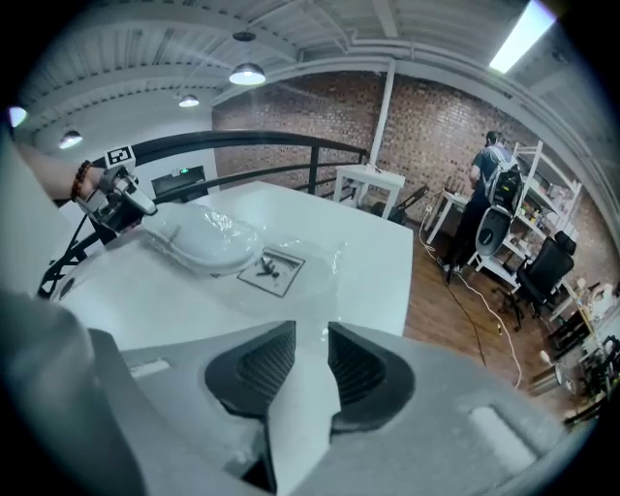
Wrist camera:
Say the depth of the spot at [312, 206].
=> 0.398 metres
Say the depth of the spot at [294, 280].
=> 0.202 metres
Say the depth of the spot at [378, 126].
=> 1.738 metres
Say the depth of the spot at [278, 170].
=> 0.920 metres
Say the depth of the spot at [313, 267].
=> 0.223 metres
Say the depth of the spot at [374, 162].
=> 2.063 metres
